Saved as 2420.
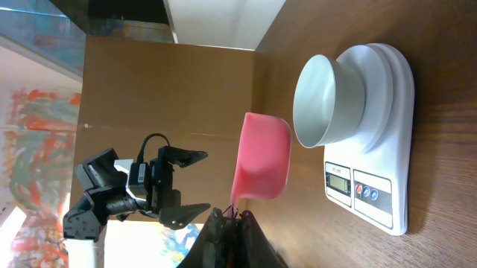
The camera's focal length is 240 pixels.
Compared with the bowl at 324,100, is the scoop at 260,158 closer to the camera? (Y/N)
Y
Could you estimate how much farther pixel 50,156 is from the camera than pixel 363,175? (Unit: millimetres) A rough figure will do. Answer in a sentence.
Subtracting the depth of pixel 363,175 from that of pixel 50,156 gives 2055 millimeters.
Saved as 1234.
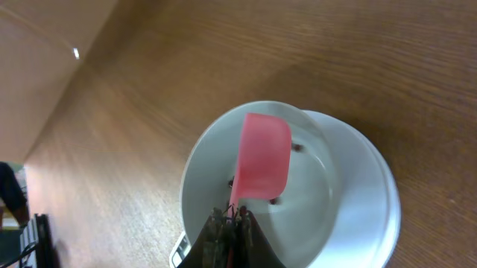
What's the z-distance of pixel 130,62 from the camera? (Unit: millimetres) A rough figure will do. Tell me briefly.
Looking through the camera, pixel 130,62 is about 549 millimeters away.
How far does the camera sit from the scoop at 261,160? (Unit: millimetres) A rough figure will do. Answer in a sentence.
The camera sees the scoop at 261,160 at a depth of 109 millimeters.
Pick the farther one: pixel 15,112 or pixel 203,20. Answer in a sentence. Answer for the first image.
Comparing pixel 15,112 with pixel 203,20, the object at greater depth is pixel 15,112.
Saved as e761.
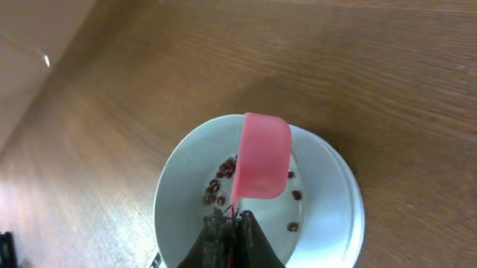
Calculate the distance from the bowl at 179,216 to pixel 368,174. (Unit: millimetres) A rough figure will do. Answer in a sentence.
The distance of the bowl at 179,216 from pixel 368,174 is about 158 millimeters.
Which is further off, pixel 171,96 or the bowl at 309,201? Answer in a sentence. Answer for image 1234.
Of pixel 171,96 and the bowl at 309,201, the more remote from the camera is pixel 171,96.
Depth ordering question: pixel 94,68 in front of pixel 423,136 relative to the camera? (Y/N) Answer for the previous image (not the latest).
N
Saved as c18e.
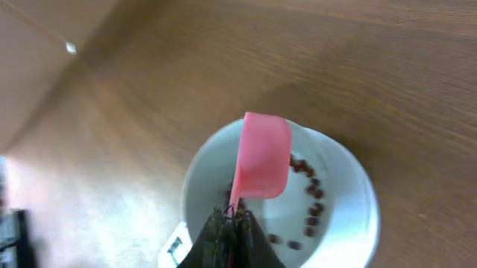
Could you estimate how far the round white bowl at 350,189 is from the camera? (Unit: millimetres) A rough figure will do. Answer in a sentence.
Judging by eye, the round white bowl at 350,189 is 184 millimeters from the camera.
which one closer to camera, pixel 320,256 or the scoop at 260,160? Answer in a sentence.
Looking at pixel 320,256 and the scoop at 260,160, what sits nearer the lens is the scoop at 260,160.
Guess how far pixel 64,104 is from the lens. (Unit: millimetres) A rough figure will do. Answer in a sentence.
Judging by eye, pixel 64,104 is 646 millimeters from the camera.
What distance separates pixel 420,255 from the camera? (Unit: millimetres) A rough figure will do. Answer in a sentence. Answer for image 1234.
From where the picture was taken, pixel 420,255 is about 162 millimeters away.
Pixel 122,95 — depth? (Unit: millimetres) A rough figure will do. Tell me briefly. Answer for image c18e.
Along the camera's viewing axis, pixel 122,95 is 507 millimeters out.
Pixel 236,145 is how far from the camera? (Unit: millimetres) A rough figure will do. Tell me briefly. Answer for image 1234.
Measured from the camera, pixel 236,145 is 210 millimeters away.
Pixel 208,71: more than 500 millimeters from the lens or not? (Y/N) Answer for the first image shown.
Y
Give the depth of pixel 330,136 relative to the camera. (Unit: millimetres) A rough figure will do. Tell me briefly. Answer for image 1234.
The range from the camera to pixel 330,136 is 183 millimeters.
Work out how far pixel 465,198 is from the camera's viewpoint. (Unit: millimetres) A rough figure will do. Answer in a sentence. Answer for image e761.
The estimated depth of pixel 465,198 from the camera is 161 millimeters.
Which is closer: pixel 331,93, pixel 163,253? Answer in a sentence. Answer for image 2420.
Out of pixel 331,93 and pixel 163,253, closest to the camera is pixel 331,93.
